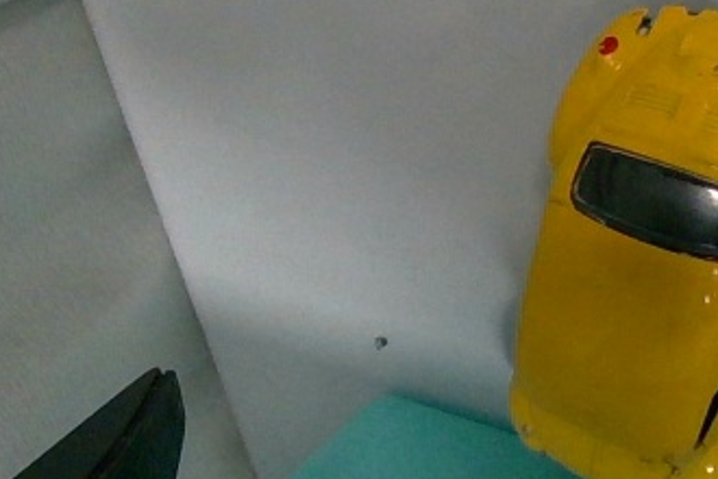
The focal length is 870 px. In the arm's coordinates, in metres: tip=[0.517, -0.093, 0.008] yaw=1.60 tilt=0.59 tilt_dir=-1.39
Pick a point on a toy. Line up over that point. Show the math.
Toy: pixel (703, 125)
Spot straight below the gripper: (650, 205)
Error right in the image ≈ 0.002 m
Error up in the image ≈ 0.011 m
Image right, in the arm's axes = (cos(yaw), sin(yaw)) = (cos(1.60), sin(1.60)) = (-0.029, 1.000)
Image up, in the arm's axes = (-sin(yaw), cos(yaw)) = (-1.000, -0.029)
Move = error right · image right + error up · image up = 0.002 · (-0.029, 1.000) + 0.011 · (-1.000, -0.029) = (-0.011, 0.002) m
Goal = tip + move = (0.517, -0.093) + (-0.011, 0.002) = (0.506, -0.091) m
Length of the move = √((-0.011)² + 0.002²) = 0.011 m
Lined up before the move (within 0.02 m)? 0.011 < 0.02, so yes
